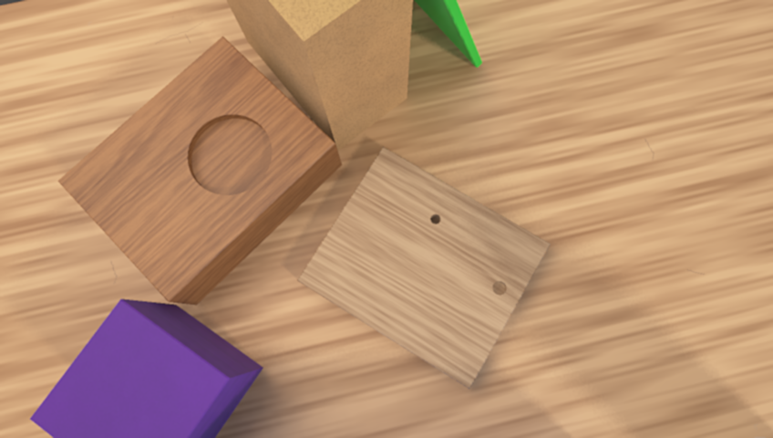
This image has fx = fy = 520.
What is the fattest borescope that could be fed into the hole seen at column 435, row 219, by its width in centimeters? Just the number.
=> 0.5
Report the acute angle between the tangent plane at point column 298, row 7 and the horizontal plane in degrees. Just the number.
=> 0
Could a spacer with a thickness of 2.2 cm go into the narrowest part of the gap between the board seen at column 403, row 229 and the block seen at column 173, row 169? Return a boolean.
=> false
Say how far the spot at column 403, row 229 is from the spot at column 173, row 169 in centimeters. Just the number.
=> 11.0
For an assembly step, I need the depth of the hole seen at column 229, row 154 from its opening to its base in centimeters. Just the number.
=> 0.5
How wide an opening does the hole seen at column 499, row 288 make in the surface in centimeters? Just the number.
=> 0.7
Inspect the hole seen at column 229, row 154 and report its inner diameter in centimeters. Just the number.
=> 3.9
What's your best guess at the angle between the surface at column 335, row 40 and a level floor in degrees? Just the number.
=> 90
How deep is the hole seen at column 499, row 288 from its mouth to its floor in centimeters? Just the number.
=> 0.3
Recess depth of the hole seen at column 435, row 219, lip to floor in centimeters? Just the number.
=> 0.8
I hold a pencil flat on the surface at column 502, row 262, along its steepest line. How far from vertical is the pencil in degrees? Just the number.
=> 90
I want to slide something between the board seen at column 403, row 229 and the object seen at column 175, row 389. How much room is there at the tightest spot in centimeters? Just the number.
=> 4.3
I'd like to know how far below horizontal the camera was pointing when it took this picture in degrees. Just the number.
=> 78
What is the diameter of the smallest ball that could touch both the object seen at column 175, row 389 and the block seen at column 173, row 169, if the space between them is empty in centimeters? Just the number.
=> 0.5
